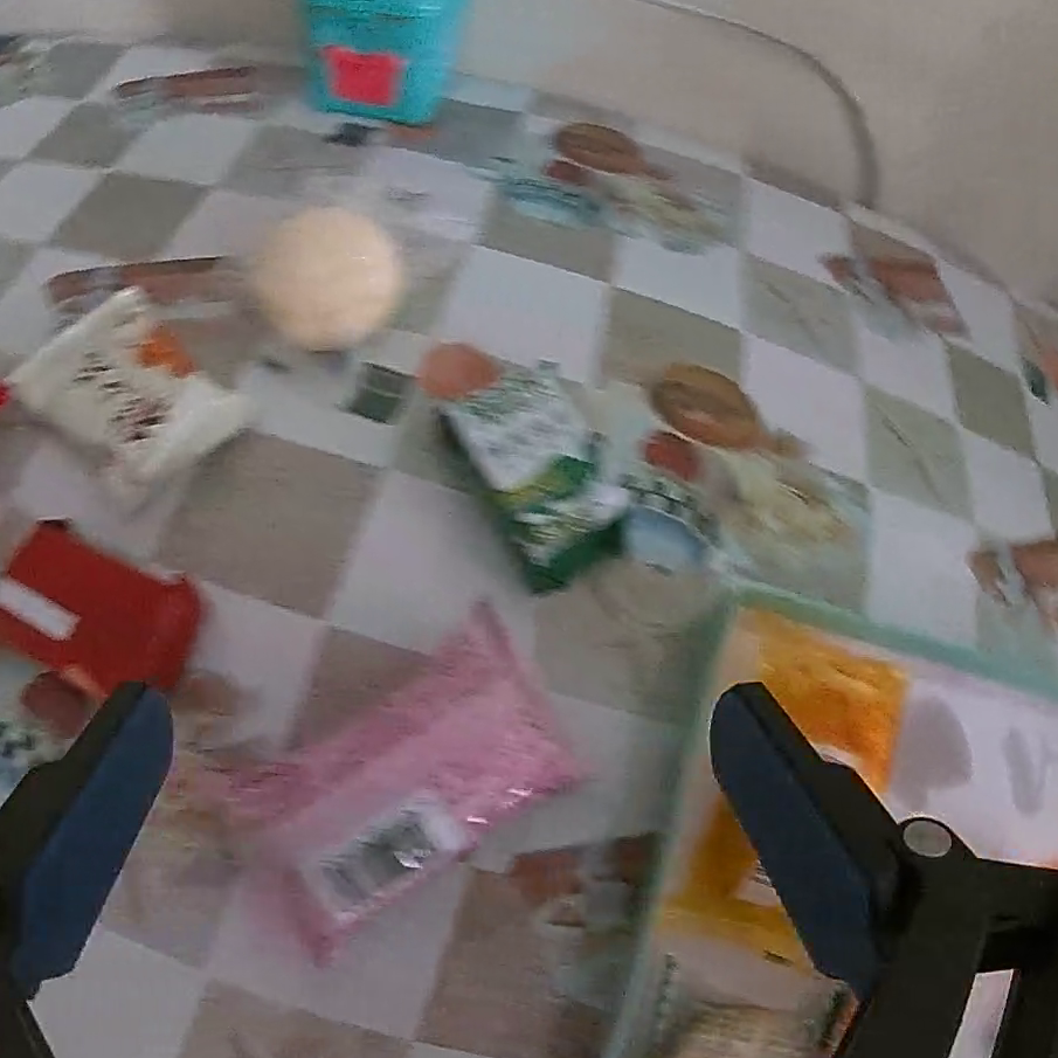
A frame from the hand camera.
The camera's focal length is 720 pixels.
Before I do anything, I need to know how wide the round bun at pixel x=325, y=277 is. Use centimetres.
6 centimetres
which is nearer, the round bun at pixel x=325, y=277 or the crinkly pink packet at pixel x=378, y=804
the crinkly pink packet
